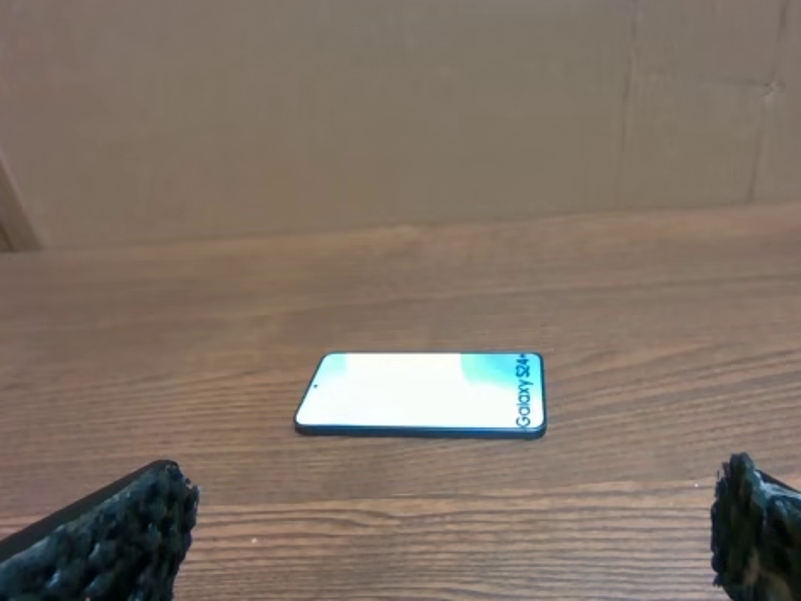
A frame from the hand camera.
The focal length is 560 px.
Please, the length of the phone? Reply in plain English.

About 16.0 cm, I think.

